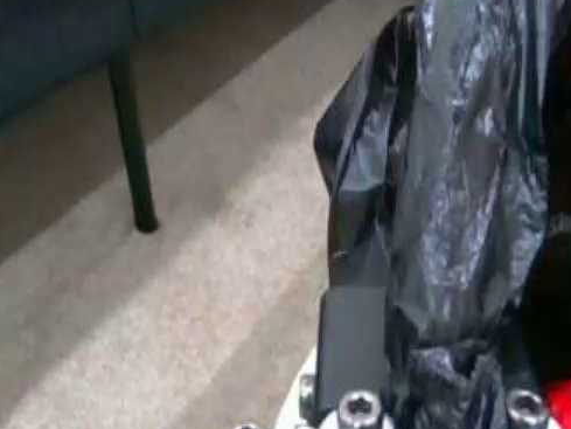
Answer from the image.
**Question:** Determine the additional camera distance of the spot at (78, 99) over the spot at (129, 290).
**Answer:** The spot at (78, 99) sits 24.6 cm further back.

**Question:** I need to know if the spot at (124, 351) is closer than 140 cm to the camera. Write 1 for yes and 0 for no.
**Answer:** 1

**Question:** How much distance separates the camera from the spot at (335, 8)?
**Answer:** Depth: 112.7 cm.

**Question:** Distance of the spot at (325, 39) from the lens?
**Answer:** Close to 104.6 cm.

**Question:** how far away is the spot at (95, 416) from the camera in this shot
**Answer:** Approximately 54.2 cm.

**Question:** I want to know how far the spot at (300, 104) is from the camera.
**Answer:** The depth is 90.4 cm.

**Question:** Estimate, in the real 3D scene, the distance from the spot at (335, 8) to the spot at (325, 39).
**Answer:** Around 10.5 cm.

